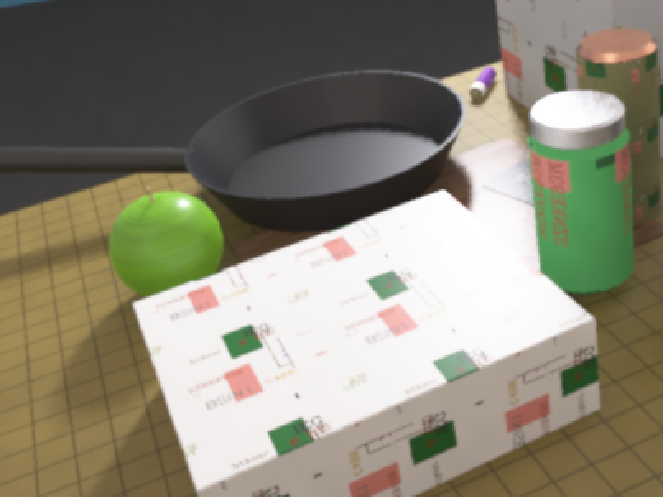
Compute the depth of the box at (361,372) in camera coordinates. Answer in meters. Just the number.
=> 0.460
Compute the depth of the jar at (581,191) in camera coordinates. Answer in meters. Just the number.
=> 0.530
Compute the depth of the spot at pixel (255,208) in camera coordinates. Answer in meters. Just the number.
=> 0.695
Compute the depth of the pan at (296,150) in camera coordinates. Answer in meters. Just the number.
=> 0.832
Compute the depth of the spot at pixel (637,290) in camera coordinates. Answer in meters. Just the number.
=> 0.574
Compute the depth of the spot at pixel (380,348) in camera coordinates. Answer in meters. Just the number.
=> 0.473
